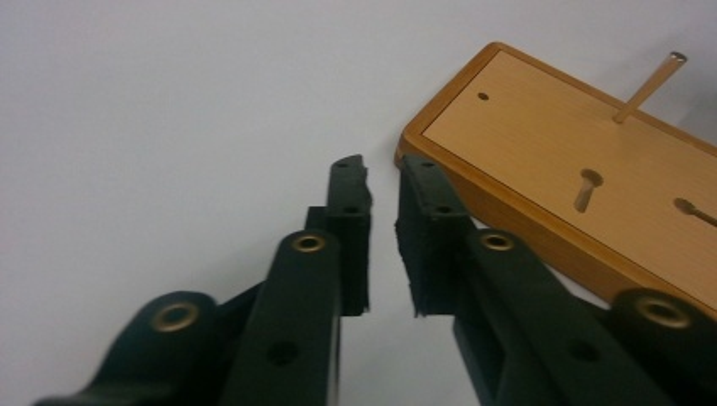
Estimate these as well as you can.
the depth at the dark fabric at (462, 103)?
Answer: no dark fabric in view
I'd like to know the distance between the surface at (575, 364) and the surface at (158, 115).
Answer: 20 cm
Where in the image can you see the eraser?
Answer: eraser not visible
